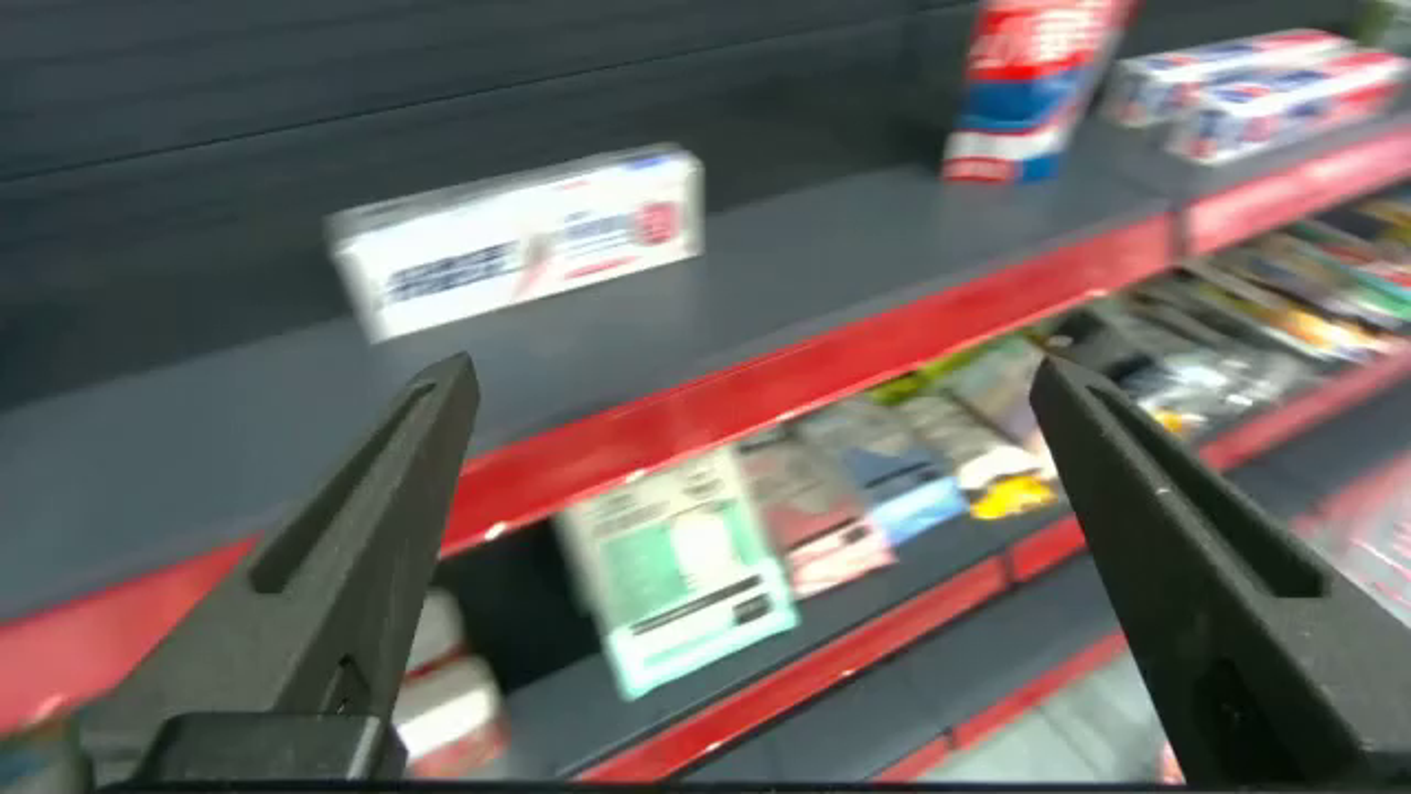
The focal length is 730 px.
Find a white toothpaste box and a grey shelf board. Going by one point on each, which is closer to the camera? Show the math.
White toothpaste box: pixel (519, 239), depth ≈ 41.3 cm
Grey shelf board: pixel (197, 462), depth ≈ 36.0 cm
Compare the depths: 36.0 < 41.3
Closer: grey shelf board
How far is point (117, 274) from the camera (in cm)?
50.2
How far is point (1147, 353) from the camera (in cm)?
86.2
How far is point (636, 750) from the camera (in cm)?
65.0
